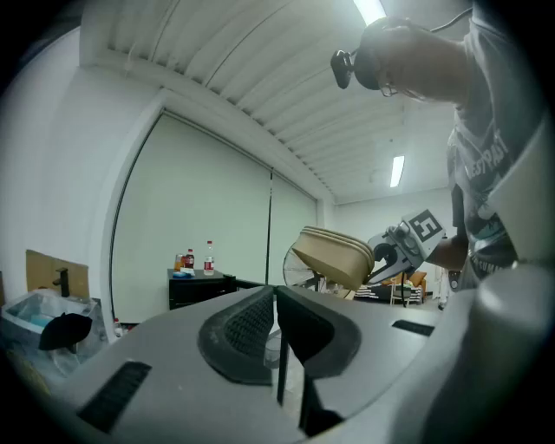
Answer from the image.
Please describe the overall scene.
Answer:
The scene is an indoor room with white walls, a ribbed white ceiling and bright strip lights. A person wearing a grey printed shirt and a head-mounted device stands on the right, near a grey and white device holding a tan container. Bottles stand on a dark cabinet in the background, and a clear bin with assorted items is on the left.
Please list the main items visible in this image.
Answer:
Gripper, person, tan container, bottles, black cabinet, clear bin, ceiling lights
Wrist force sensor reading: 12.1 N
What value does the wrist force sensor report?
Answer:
12.1 N
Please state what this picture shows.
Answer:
The picture shows a fisheye view from a gripper over a grey surface, with a person wearing a head-mounted device and a tan container held by a second gripper-like device.
How far is pixel (x=336, y=202) beyond pixel (x=206, y=265) as seen from the camera?
Answer:
~2.97 m
I'm wondering how far the point at pixel (x=199, y=287) is from pixel (x=291, y=133).
Answer:
~2.10 m
Can you see whether the container at pixel (x=333, y=257) or pixel (x=291, y=133) is farther from the camera?
Answer:
pixel (x=291, y=133)
